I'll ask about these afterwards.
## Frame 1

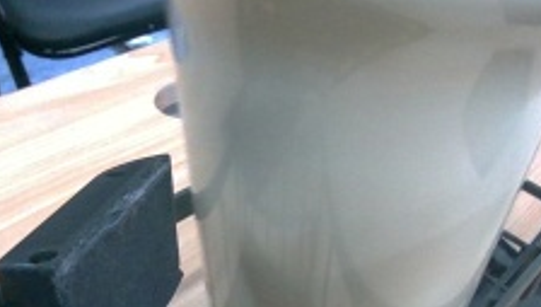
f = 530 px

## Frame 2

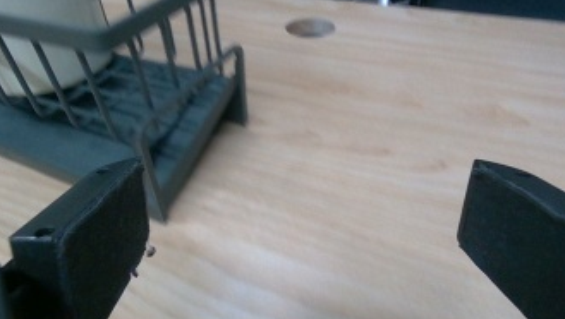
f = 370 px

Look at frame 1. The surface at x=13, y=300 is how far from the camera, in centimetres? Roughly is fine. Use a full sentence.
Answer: The surface at x=13, y=300 appears at a camera distance of 7 centimetres.
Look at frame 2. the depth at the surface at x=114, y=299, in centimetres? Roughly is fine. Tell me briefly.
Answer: The depth of the surface at x=114, y=299 is 7 centimetres.
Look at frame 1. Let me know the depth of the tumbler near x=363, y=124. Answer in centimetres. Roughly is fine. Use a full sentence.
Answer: Looking through the camera, the tumbler near x=363, y=124 is about 9 centimetres away.
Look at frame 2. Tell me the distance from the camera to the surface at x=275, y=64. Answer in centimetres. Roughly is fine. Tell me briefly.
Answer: The depth at the surface at x=275, y=64 is 32 centimetres.
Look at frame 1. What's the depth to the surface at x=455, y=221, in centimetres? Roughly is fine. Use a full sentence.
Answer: Seen from the camera, the surface at x=455, y=221 lies at a depth of 11 centimetres.
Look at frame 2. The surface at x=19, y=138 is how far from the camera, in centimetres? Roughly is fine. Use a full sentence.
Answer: Seen from the camera, the surface at x=19, y=138 lies at a depth of 22 centimetres.
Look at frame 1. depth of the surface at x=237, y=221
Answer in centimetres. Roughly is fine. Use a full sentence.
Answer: Relative to the camera, the surface at x=237, y=221 sits at a depth of 12 centimetres.
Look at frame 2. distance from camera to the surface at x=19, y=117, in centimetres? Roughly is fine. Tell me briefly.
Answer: The depth at the surface at x=19, y=117 is 24 centimetres.
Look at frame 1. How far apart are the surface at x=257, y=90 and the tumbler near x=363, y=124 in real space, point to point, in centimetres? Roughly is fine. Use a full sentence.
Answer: Going straight from the surface at x=257, y=90 to the tumbler near x=363, y=124 covers 2 centimetres.
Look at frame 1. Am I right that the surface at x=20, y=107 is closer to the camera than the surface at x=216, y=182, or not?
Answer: no
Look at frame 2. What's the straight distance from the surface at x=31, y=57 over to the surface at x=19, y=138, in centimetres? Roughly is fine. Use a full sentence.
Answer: The distance from the surface at x=31, y=57 to the surface at x=19, y=138 is 5 centimetres.
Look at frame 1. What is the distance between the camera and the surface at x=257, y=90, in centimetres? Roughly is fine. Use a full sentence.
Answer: The distance from the camera to the surface at x=257, y=90 comes out to 10 centimetres.
